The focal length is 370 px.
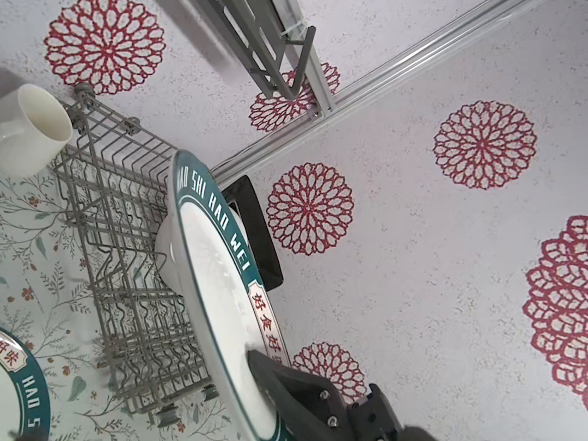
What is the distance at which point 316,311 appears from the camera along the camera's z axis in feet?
2.76

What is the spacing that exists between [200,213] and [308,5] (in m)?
0.47

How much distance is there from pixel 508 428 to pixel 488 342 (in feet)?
0.47

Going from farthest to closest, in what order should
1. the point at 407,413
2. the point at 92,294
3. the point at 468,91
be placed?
the point at 468,91 → the point at 407,413 → the point at 92,294

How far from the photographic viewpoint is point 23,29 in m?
0.41

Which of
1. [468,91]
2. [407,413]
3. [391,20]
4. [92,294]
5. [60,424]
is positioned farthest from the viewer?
[468,91]

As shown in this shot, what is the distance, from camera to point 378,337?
79.8cm

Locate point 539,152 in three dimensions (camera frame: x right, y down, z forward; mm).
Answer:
(449, -116, 777)

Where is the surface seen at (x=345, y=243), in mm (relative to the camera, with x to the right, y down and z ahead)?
(106, 51, 848)

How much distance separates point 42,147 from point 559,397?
89.7cm

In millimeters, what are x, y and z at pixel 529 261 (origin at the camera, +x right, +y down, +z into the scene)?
(424, 73, 751)

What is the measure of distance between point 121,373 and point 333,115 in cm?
66.8

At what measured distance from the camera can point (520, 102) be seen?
0.80 meters

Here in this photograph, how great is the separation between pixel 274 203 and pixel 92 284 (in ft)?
1.70

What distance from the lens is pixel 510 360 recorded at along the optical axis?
0.73m

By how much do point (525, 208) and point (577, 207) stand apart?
0.08 m

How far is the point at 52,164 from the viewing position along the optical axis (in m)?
0.49

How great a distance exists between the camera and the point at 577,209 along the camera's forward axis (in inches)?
29.37

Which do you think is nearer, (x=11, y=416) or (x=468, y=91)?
(x=11, y=416)

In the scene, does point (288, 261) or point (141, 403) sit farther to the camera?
point (288, 261)

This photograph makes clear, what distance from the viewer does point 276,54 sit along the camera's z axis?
0.49 m

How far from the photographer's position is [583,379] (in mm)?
702

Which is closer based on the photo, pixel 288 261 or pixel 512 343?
pixel 512 343
